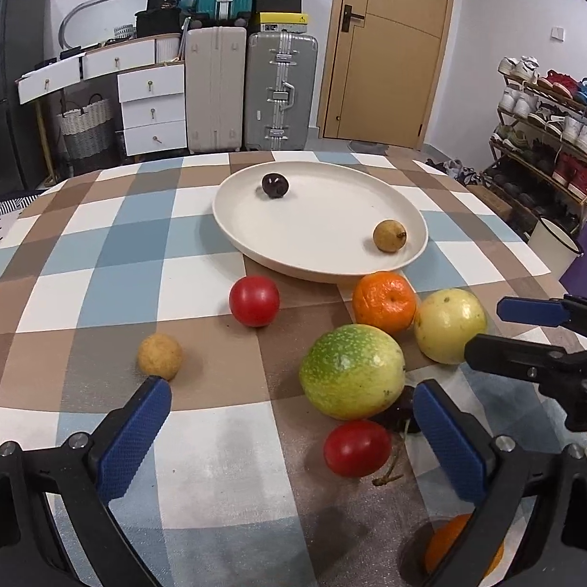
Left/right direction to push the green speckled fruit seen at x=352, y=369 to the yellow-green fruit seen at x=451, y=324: right.
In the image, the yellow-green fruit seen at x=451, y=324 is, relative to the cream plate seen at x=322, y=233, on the right.
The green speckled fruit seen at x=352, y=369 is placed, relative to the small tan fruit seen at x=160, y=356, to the right in this shot.
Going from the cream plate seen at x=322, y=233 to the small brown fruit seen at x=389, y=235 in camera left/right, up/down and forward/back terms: 2 inches to the right, 0 inches down and 1 inch back.
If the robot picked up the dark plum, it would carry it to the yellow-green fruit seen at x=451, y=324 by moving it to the right in the frame.
